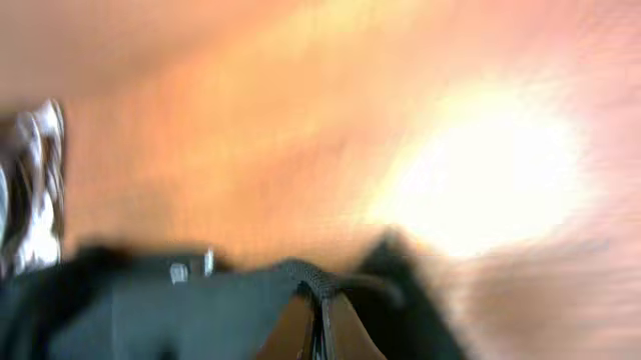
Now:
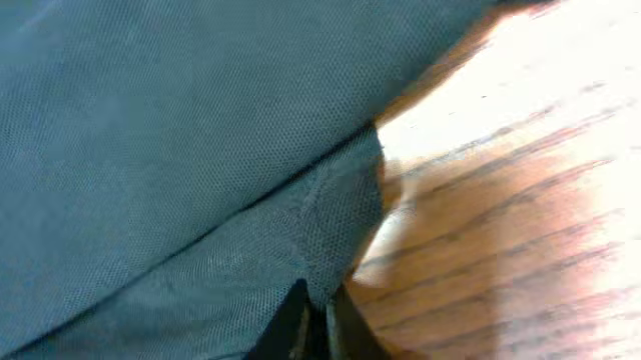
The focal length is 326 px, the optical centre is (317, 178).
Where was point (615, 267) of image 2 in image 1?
out of view
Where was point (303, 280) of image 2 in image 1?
on the gripper
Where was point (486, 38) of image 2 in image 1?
[604, 296]
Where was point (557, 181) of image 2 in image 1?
out of view
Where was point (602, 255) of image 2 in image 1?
out of view
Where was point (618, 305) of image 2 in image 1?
out of view
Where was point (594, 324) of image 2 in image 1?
out of view
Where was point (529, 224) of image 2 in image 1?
out of view
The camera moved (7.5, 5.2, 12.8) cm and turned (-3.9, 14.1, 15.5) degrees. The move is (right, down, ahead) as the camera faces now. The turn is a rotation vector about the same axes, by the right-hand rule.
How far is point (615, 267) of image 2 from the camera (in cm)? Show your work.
In image 1: out of view, so can't triangulate
Depth ≈ 8.0 cm
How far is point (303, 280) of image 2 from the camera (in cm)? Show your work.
In image 1: it moves with the camera, so can't triangulate
Depth ≈ 9.2 cm
